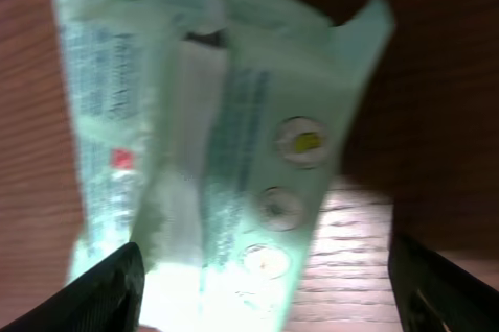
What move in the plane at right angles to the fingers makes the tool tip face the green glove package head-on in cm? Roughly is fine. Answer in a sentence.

Move the gripper 1 cm to the left and 5 cm up.

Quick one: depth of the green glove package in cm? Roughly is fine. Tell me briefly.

I'd estimate 7 cm.

